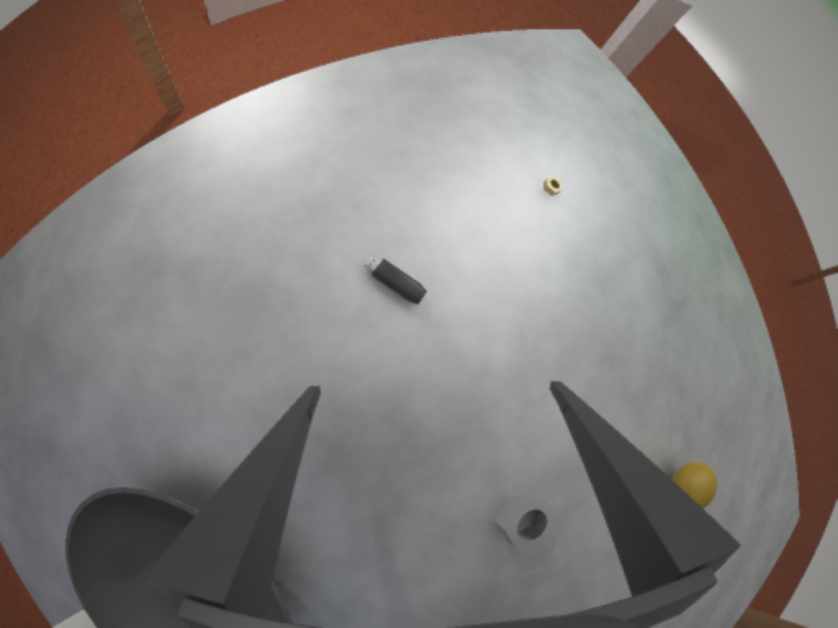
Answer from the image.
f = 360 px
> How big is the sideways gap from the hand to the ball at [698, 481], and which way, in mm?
Looks like 204mm to the right.
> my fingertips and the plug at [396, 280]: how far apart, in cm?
Around 7.8cm to the plug at [396, 280].
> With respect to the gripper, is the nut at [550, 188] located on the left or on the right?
My answer: right.
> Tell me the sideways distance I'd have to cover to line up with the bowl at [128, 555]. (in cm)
19.5cm to the left to line up with the bowl at [128, 555].
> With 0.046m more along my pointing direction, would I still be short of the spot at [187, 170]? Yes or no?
yes
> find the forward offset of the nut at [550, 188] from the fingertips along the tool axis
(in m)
Approx. 0.135m.
